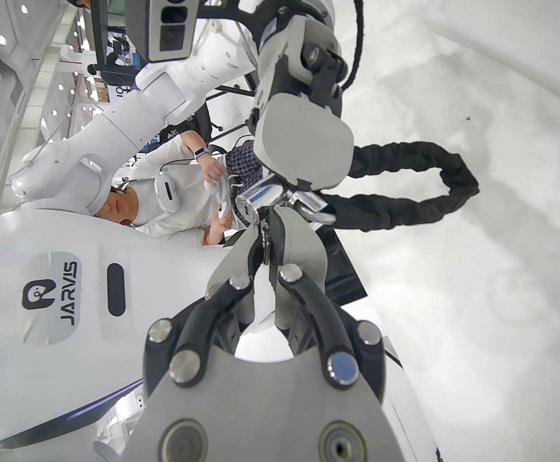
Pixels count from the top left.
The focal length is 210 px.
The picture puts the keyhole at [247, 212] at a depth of 13cm.
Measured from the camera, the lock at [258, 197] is 12cm away.
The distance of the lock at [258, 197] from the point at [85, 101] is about 628cm.
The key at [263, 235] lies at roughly 12cm from the camera.
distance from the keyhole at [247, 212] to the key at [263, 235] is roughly 2cm
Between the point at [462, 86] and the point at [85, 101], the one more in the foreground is the point at [462, 86].
